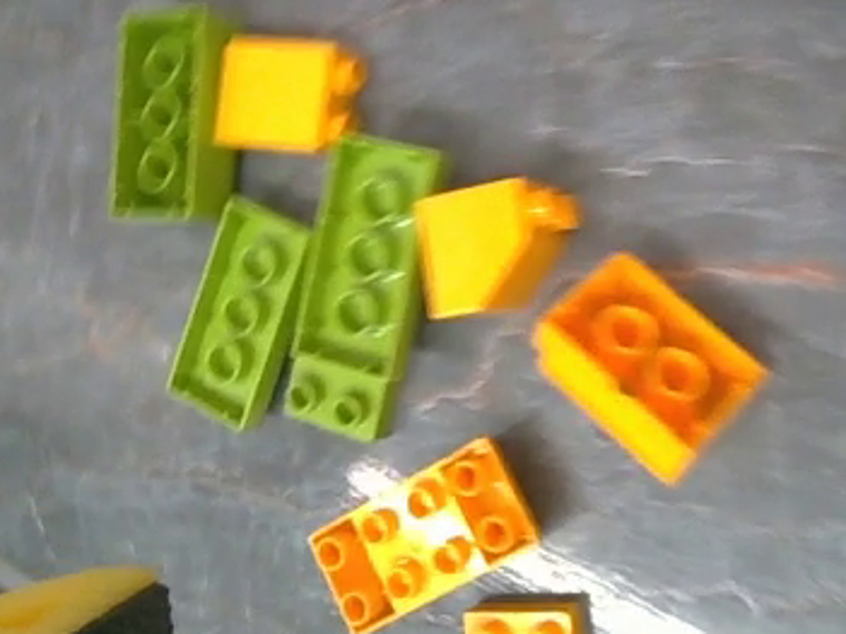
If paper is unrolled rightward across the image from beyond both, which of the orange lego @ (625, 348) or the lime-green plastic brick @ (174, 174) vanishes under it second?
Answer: the orange lego
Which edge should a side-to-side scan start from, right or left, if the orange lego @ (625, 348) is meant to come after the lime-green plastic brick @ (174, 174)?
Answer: left
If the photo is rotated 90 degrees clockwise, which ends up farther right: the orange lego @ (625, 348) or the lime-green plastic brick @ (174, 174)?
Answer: the lime-green plastic brick
